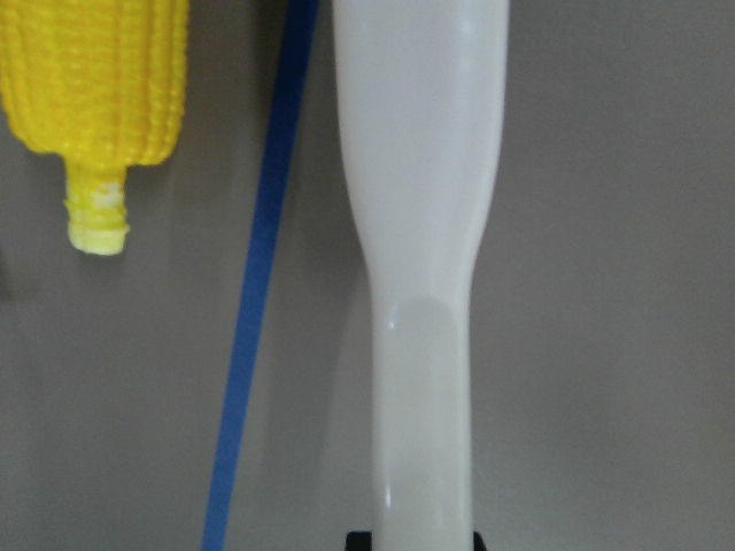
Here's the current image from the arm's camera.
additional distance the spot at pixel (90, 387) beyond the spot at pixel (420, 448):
4.0 in
